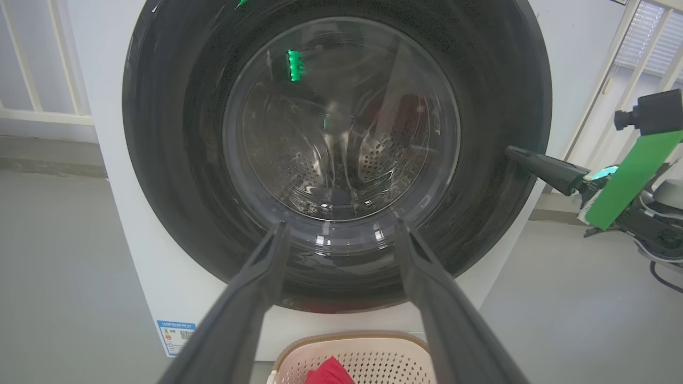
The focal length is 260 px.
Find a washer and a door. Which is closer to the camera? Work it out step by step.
Washer: pixel (158, 263), depth ~ 40.0 cm
Door: pixel (171, 160), depth ~ 29.5 cm
Compare the depths: 29.5 < 40.0
Closer: door
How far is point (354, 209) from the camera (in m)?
0.418
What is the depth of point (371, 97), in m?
0.331
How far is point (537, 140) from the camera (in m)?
0.294
